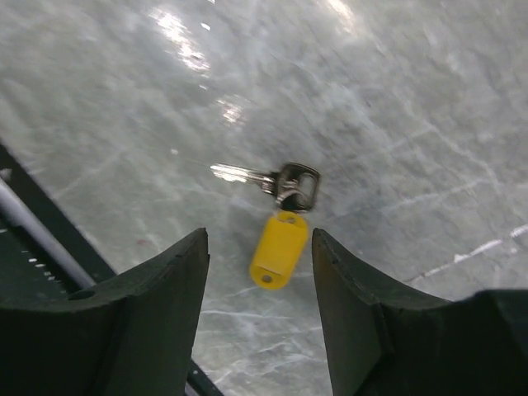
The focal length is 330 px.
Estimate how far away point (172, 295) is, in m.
0.099
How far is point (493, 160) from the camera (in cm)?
14.3
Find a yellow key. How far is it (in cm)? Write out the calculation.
Location: (285, 235)
Endpoints: (260, 242), (297, 258)
Size in pixels = √((297 − 260)² + (258 − 242)²) = 40 px
Physical size ≈ 2.2 cm
Distance from the camera = focal length × physical size / size in pixels = 330 × 2.2 / 40 = 18.2 cm
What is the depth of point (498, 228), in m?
0.152
